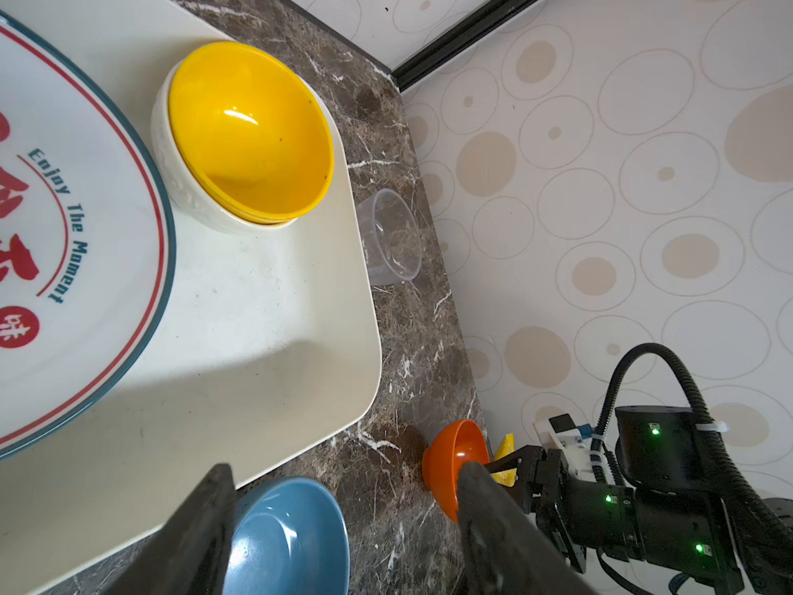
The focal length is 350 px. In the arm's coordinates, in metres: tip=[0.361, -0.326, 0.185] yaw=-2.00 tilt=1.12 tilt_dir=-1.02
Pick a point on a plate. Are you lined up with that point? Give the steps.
Plate: at (14, 226)
Spot straight below the gripper: (115, 460)
Error right in the image ≈ -0.073 m
Error up in the image ≈ 0.102 m
Image right, in the arm's axes = (cos(yaw), sin(yaw)) = (cos(-2.00), sin(-2.00)) = (-0.416, -0.909)
Image up, in the arm's axes = (-sin(yaw), cos(yaw)) = (0.909, -0.416)
Move = error right × image right + error up × image up = -0.073 × (-0.416, -0.909) + 0.102 × (0.909, -0.416) = (0.123, 0.024) m
New position = tip + move = (0.361, -0.326) + (0.123, 0.024) = (0.484, -0.302) m
Distance to move = √(0.123² + 0.024²) = 0.125 m
Lined up (within 0.02 m)? 0.125 ≥ 0.02, so no
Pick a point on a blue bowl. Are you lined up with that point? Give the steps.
Blue bowl: at (289, 555)
Spot straight below the gripper: (115, 460)
Error right in the image ≈ 0.131 m
Error up in the image ≈ -0.067 m
Image right, in the arm's axes = (cos(yaw), sin(yaw)) = (cos(-2.00), sin(-2.00)) = (-0.416, -0.909)
Image up, in the arm's axes = (-sin(yaw), cos(yaw)) = (0.909, -0.416)
Move = error right × image right + error up × image up = 0.131 × (-0.416, -0.909) + (-0.067) × (0.909, -0.416) = (-0.115, -0.091) m
New position = tip + move = (0.361, -0.326) + (-0.115, -0.091) = (0.246, -0.417) m
Distance to move = √((-0.115)² + (-0.091)²) = 0.147 m
Lined up (within 0.02 m)? 0.147 ≥ 0.02, so no
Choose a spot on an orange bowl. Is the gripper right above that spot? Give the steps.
Orange bowl: at (440, 454)
Spot straight below the gripper: (115, 460)
Error right in the image ≈ 0.334 m
Error up in the image ≈ -0.010 m
Image right, in the arm's axes = (cos(yaw), sin(yaw)) = (cos(-2.00), sin(-2.00)) = (-0.416, -0.909)
Image up, in the arm's axes = (-sin(yaw), cos(yaw)) = (0.909, -0.416)
Move = error right × image right + error up × image up = 0.334 × (-0.416, -0.909) + (-0.010) × (0.909, -0.416) = (-0.148, -0.299) m
New position = tip + move = (0.361, -0.326) + (-0.148, -0.299) = (0.213, -0.625) m
Distance to move = √((-0.148)² + (-0.299)²) = 0.334 m
Lined up (within 0.02 m)? 0.334 ≥ 0.02, so no
